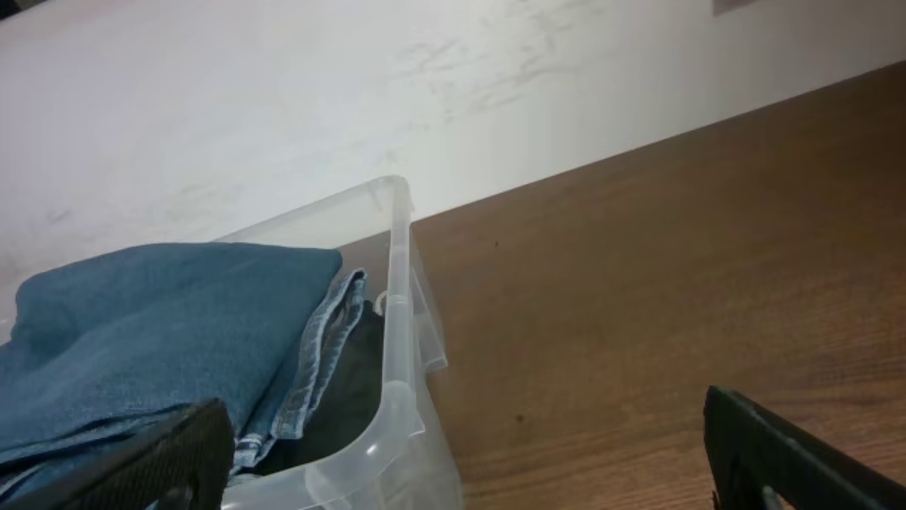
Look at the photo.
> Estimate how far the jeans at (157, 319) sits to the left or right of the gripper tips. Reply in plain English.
Roughly 18.5 cm to the left for the jeans at (157, 319).
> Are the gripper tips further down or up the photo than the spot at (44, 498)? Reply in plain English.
In the photo, the gripper tips appear further up.
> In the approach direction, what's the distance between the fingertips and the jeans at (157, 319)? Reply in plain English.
The jeans at (157, 319): 17.2 cm.
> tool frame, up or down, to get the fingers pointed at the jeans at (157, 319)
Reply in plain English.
To aim directly at the jeans at (157, 319), the end effector must shift, in its own frame, down.
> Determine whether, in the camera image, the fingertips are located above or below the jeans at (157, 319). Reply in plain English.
In the camera image, the fingertips are below the jeans at (157, 319).
